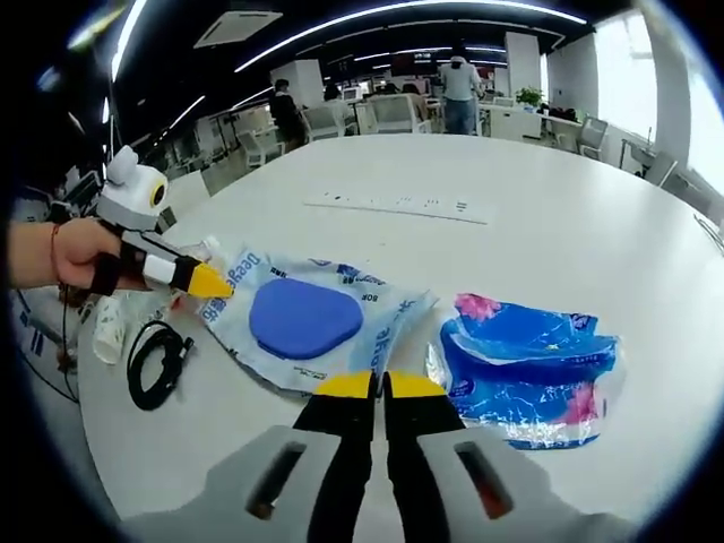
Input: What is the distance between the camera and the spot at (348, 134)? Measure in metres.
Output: 2.740
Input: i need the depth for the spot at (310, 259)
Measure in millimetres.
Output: 244
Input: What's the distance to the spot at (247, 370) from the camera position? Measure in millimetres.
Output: 162
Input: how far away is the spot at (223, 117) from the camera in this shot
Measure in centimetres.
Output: 389.2
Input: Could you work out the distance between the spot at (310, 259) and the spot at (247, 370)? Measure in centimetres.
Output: 12.9
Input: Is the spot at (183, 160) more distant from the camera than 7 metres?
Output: Nope.
